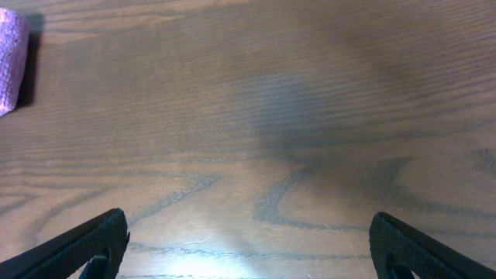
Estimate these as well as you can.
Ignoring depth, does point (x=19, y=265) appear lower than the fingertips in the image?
Yes

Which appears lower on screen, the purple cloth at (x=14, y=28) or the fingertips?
The fingertips

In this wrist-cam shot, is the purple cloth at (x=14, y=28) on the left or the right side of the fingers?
Left

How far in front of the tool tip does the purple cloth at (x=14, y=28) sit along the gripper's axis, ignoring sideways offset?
9.4 in

